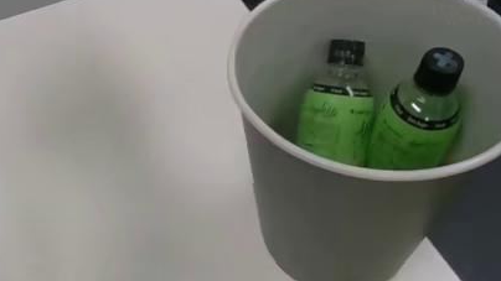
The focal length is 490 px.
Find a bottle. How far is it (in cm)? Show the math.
Location: (419, 121)
Edges: (387, 99), (457, 127)
Apparent size = sqrt((457 - 387)^2 + (127 - 99)^2) = 75 px
Actual size ≈ 5.9 cm
Distance from the camera = focal length * actual size / apparent size = 490 * 5.9 / 75 = 38.5 cm
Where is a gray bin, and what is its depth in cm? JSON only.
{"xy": [319, 223], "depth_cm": 36.0}
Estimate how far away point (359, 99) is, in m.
0.413
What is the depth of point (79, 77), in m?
0.699
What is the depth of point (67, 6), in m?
0.807
